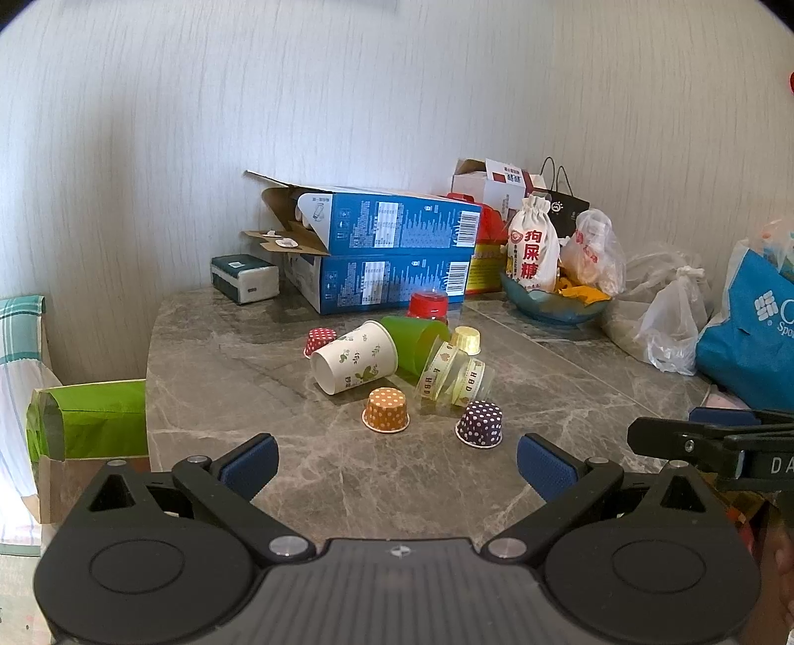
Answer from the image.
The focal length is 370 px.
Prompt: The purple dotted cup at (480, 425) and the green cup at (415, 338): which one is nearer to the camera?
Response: purple dotted cup

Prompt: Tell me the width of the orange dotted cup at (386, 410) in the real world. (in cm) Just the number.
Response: 4.5

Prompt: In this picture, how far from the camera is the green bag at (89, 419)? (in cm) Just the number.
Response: 33.1

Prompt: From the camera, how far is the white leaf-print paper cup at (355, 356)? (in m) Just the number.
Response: 0.406

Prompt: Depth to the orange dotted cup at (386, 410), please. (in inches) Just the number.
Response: 14.4

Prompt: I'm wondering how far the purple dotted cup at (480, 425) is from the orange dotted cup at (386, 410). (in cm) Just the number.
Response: 9.5

